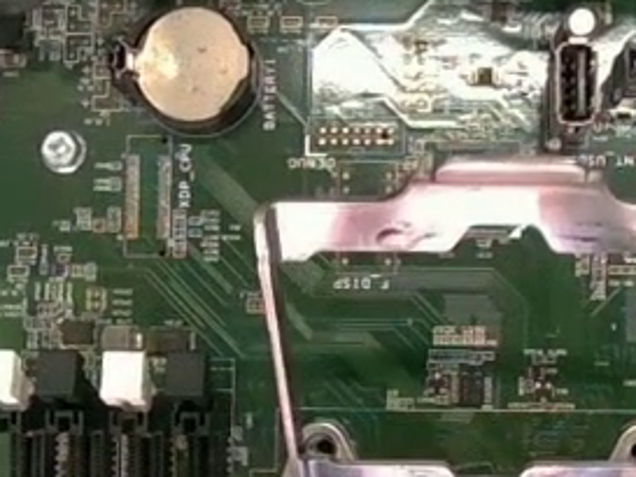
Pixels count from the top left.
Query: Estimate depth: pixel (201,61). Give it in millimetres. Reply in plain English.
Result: The distance between the lens and pixel (201,61) is 166 millimetres.
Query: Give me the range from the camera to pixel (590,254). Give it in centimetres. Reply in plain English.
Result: Relative to the camera, pixel (590,254) sits at a depth of 15.8 centimetres.
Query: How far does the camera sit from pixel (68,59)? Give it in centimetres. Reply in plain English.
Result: In camera coordinates, pixel (68,59) has a depth of 17.5 centimetres.
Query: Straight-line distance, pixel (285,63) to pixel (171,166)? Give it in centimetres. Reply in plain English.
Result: Measured in 3D, the distance from pixel (285,63) to pixel (171,166) is 2.7 centimetres.
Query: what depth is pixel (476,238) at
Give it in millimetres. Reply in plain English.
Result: The camera is separated from pixel (476,238) by 162 millimetres.
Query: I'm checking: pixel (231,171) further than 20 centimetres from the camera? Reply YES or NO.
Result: NO.
